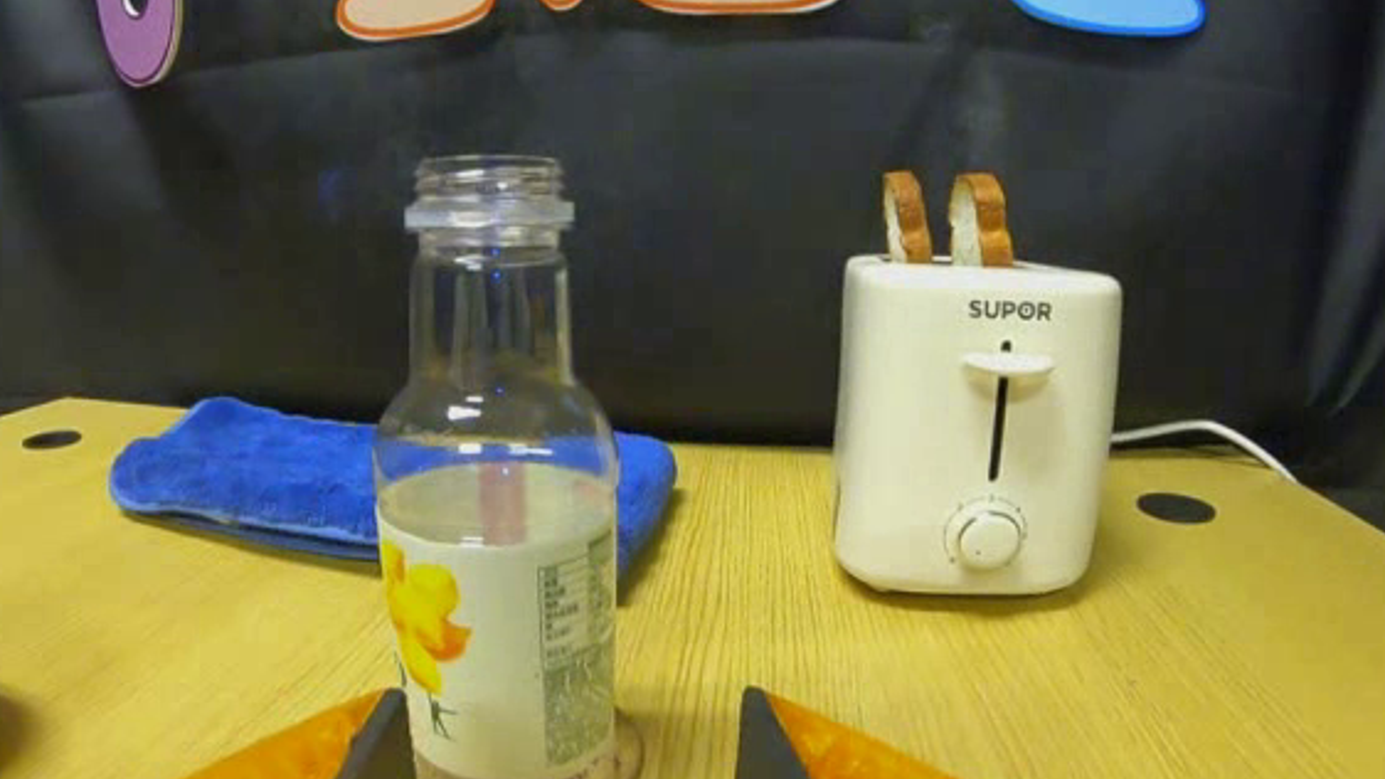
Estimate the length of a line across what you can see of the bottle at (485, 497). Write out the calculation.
Physical size ≈ 5.4 cm
Opposite edges: (376, 503), (615, 490)
Size in pixels = sqrt((615 - 376)^2 + (503 - 490)^2) = 239 px
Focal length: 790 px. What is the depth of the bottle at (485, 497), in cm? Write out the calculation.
Depth = focal length * physical size / size in pixels = 790 * 5.4 / 239 = 17.8 cm
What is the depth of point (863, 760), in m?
0.115
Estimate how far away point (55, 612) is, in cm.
29.3
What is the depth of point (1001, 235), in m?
0.356
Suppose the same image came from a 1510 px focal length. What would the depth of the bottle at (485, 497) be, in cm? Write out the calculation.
Depth = focal length * physical size / size in pixels = 1510 * 5.4 / 239 = 34.1 cm
